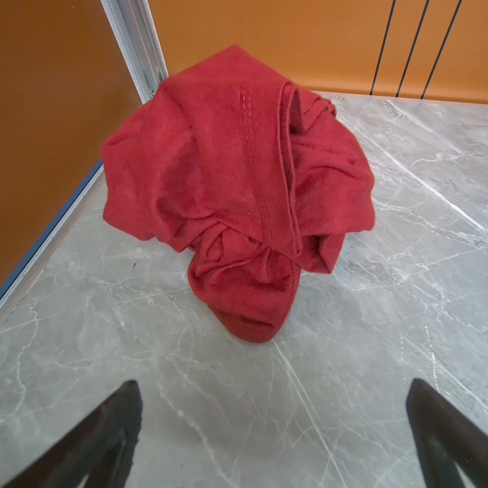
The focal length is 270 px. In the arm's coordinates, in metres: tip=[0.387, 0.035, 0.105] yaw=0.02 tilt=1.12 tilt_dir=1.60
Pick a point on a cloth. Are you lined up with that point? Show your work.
Cloth: at (232, 190)
Spot straight below the gripper: (275, 426)
Offset right in the picture ≈ -0.022 m
Offset up in the picture ≈ 0.094 m
Picture right, in the arm's axes = (cos(yaw), sin(yaw)) = (cos(0.02), sin(0.02)) = (1.000, 0.020)
Picture up, in the arm's axes = (-sin(yaw), cos(yaw)) = (-0.020, 1.000)
Move = offset right × picture right + offset up × picture up = -0.022 × (1.000, 0.020) + 0.094 × (-0.020, 1.000) = (-0.024, 0.094) m
New position = tip + move = (0.387, 0.035) + (-0.024, 0.094) = (0.363, 0.129) m
Length of the move = √((-0.024)² + 0.094²) = 0.097 m
Lined up (within 0.02 m)? 0.097 ≥ 0.02, so no
